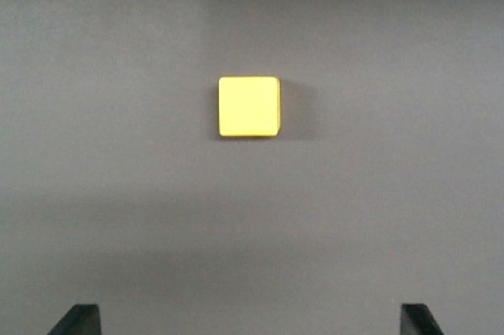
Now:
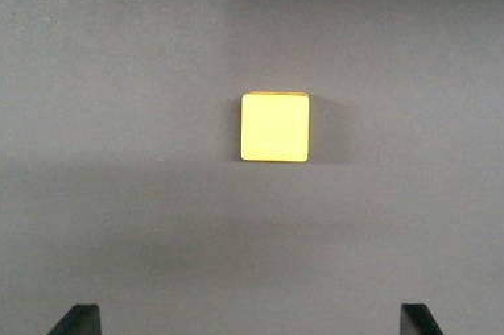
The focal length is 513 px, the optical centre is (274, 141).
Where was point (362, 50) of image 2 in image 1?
[324, 39]
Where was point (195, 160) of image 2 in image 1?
[181, 141]
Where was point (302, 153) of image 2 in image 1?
[274, 128]
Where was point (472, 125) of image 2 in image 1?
[425, 102]
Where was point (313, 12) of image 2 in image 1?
[280, 7]
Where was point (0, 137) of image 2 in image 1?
[6, 128]
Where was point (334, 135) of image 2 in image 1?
[303, 114]
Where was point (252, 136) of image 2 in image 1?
[229, 115]
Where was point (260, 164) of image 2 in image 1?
[237, 142]
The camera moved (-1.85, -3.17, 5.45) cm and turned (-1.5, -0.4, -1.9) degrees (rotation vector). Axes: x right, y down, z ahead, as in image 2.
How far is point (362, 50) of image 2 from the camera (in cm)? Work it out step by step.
In image 1: (324, 39)
Lens distortion: small
Without the rotation = (324, 39) rotated by (1.5, 0.4, 1.9) degrees = (332, 27)
Shift in x = 332 - 362 = -30 px
Pixels from centre = 332 - 274 = 58 px
Depth = (focal length · move right - pixels from centre · move ahead) / shift = (513 · (-1.85) - 58 · 5.45) / (-30) = (-949.05 - 316.1) / (-30) = -1265.15 / (-30) = 42.2 cm
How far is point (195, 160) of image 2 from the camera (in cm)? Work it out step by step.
In image 1: (181, 141)
Lens distortion: small
Without the rotation = (181, 141) rotated by (1.5, 0.4, 1.9) degrees = (185, 125)
Shift in y = 125 - 160 = -35 px
Pixels from centre = 125 - 141 = -16 px
Depth = (focal length · move down - pixels from centre · move ahead) / shift = (513 · (-3.17) - (-16) · 5.45) / (-35) = (-1626.21 - (-87.2)) / (-35) = -1539.01 / (-35) = 44.0 cm
